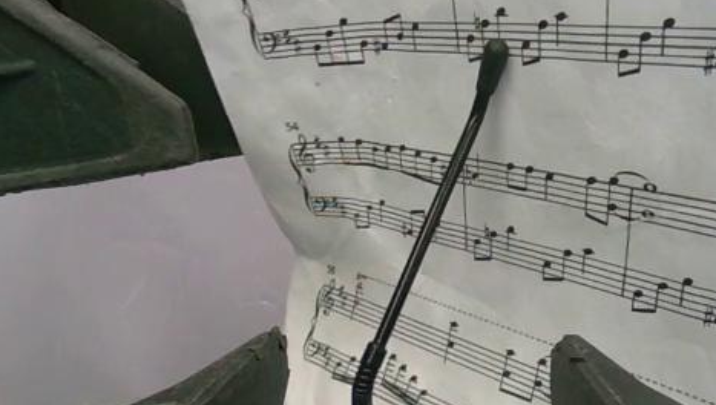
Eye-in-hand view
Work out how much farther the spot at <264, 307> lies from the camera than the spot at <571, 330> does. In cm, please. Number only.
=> 56
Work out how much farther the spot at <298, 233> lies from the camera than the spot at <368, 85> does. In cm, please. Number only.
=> 4
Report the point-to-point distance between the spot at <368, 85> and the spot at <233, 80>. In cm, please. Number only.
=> 5
